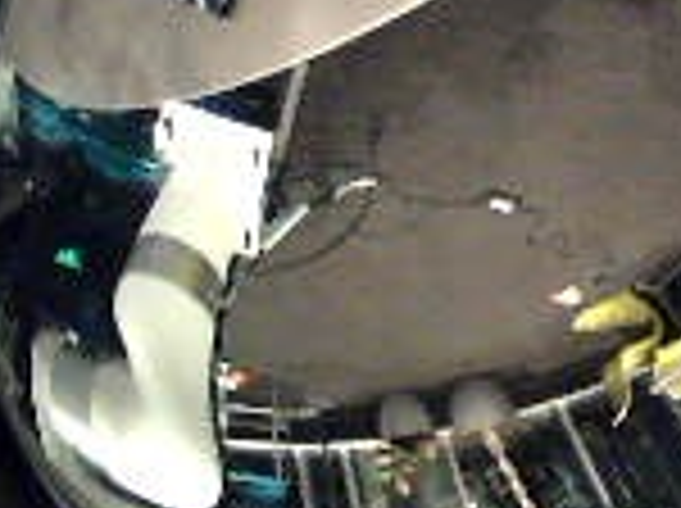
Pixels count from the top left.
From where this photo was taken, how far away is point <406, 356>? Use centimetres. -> Point <406, 356> sits about 238.8 centimetres away.
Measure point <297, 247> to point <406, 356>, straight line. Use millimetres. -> Around 1180 millimetres.
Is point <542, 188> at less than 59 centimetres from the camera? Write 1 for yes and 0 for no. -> 0
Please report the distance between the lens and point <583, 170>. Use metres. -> Approximately 1.130 metres.
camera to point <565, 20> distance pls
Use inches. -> Maybe 27.7 inches.
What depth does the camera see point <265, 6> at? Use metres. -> Roughly 0.230 metres from the viewpoint.
